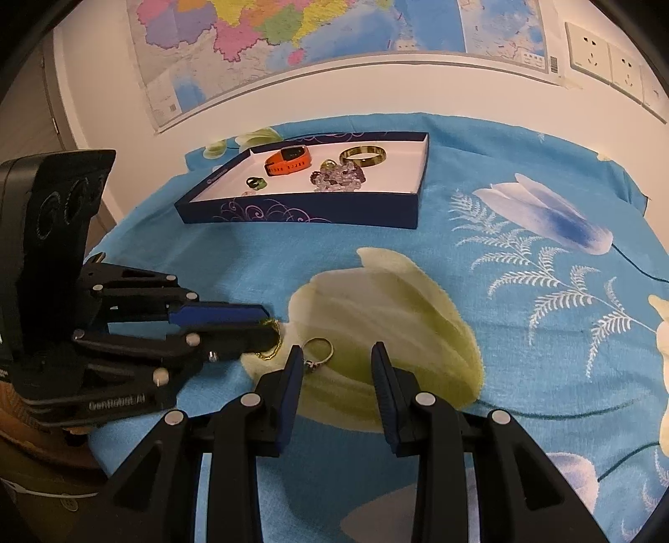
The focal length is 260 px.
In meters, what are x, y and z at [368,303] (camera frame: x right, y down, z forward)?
(0.019, 0.008, 0.153)

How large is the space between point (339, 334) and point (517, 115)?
0.41 metres

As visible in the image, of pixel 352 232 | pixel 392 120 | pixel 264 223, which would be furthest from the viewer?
pixel 392 120

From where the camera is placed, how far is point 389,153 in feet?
1.00

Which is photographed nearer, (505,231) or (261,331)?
(261,331)

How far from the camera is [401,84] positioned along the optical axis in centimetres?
29.6

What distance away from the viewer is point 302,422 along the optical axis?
11.1 centimetres

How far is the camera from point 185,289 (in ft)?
0.46

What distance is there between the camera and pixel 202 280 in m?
0.20

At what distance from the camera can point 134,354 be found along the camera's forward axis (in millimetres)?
80

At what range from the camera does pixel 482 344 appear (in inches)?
4.56

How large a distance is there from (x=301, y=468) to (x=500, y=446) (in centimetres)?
8.4

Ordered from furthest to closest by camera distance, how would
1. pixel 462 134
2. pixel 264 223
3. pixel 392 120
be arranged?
1. pixel 392 120
2. pixel 462 134
3. pixel 264 223

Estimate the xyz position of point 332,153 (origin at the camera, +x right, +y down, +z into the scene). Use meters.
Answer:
(-0.005, -0.195, 0.333)

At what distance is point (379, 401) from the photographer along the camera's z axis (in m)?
0.09

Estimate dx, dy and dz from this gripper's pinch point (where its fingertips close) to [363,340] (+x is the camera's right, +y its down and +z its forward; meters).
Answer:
(0.014, -0.009, 0.007)

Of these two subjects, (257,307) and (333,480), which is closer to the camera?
(333,480)

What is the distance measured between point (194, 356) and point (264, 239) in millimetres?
143

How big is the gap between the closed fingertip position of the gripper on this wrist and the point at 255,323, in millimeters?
50

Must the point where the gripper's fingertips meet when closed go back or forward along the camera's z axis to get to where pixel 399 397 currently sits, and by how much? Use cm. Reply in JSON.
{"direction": "back", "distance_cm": 4.9}

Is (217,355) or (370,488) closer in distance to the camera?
(370,488)

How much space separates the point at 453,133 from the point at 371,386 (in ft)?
1.22

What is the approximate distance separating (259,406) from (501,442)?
0.248 feet

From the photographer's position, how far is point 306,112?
0.39m

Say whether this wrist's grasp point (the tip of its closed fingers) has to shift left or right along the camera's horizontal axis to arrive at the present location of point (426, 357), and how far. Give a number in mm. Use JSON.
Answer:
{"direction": "right", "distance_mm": 44}

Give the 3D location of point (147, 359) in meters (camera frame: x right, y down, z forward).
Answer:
(-0.079, 0.029, 0.083)

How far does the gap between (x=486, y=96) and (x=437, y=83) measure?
7.9cm
